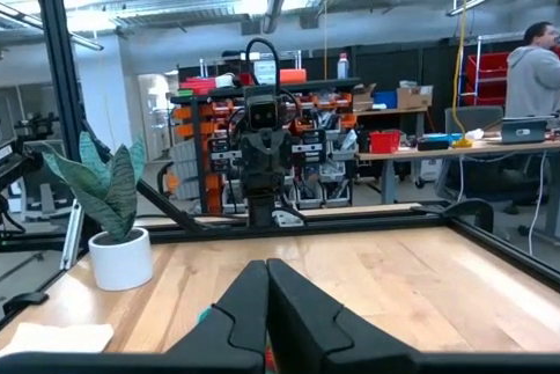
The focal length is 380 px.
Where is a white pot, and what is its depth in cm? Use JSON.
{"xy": [122, 261], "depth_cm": 56.7}
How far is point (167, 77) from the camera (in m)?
4.987
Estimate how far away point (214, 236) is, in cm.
76.9
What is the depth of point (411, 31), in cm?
454.6
